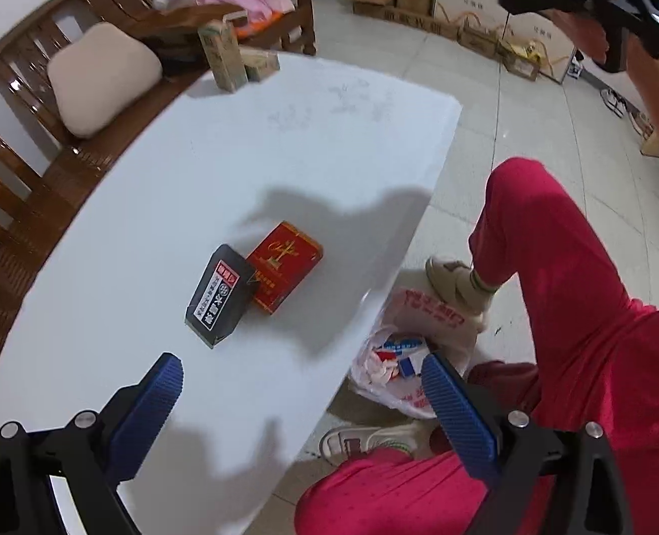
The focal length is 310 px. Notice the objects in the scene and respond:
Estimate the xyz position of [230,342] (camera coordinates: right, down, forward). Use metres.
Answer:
(-0.102, 0.078, 0.301)

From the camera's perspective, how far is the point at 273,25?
93.8 centimetres

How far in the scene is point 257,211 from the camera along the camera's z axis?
362 millimetres

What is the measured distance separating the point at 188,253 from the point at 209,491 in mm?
275

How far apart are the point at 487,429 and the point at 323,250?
0.284 meters

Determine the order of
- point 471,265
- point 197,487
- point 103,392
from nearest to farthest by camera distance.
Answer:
1. point 197,487
2. point 103,392
3. point 471,265

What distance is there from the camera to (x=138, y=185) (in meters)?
0.392

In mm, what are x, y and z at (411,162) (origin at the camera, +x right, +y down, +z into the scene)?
(111, -140, 387)

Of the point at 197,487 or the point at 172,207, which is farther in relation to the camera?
the point at 172,207

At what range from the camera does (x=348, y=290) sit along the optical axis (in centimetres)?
32.2

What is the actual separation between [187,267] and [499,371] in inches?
26.51

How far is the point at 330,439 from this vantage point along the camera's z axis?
0.683 m

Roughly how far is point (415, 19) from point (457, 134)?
1118 millimetres

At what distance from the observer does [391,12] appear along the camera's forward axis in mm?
1501

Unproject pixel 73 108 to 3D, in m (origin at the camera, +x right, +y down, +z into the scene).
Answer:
(-0.860, -0.557, 0.675)

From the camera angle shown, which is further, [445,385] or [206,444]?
[206,444]

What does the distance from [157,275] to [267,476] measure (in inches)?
10.31

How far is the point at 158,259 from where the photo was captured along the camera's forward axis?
341 mm

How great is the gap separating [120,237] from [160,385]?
36.7cm

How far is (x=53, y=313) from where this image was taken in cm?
31.3

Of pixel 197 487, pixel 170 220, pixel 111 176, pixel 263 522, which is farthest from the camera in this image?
pixel 263 522

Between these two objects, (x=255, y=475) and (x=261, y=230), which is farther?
(x=261, y=230)

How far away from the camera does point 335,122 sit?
0.418m
